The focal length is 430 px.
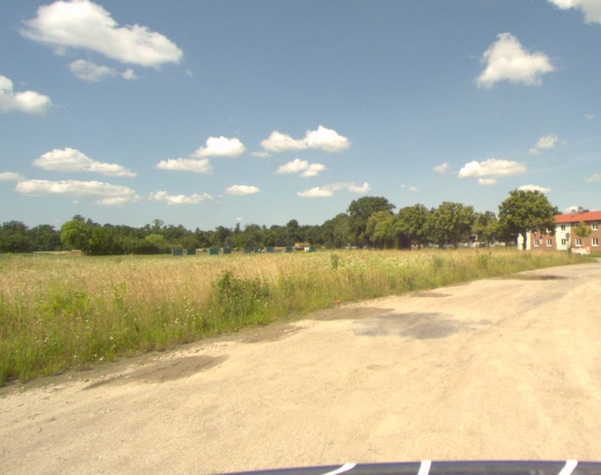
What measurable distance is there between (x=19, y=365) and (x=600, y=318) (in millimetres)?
9978

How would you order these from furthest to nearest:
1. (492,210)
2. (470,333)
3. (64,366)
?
(492,210) > (470,333) > (64,366)

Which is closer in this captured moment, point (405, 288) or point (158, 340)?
point (158, 340)

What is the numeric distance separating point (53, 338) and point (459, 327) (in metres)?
6.79

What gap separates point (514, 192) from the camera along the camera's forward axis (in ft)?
189

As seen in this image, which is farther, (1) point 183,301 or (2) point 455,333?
(1) point 183,301

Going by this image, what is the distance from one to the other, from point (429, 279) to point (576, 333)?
354 inches

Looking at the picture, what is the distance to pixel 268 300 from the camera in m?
11.3

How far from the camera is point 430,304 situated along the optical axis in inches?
459

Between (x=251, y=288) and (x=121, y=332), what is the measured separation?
3236 millimetres

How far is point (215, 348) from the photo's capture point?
27.3 feet

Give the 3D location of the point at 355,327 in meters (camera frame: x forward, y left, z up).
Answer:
(9.30, -1.25, -1.93)

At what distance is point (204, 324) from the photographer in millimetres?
9135

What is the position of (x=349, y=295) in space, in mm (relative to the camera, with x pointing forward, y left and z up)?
(12638, -1509, -1700)

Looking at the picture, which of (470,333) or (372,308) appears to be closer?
(470,333)

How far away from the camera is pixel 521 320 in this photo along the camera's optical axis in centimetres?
852

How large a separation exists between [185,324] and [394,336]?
3.83m

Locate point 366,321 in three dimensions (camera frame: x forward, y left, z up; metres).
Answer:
(9.99, -1.58, -1.96)

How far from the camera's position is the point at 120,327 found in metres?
7.87

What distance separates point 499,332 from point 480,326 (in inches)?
38.1

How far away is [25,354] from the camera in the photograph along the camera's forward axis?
283 inches

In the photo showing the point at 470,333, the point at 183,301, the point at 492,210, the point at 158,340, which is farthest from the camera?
the point at 492,210

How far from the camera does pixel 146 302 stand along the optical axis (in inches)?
403
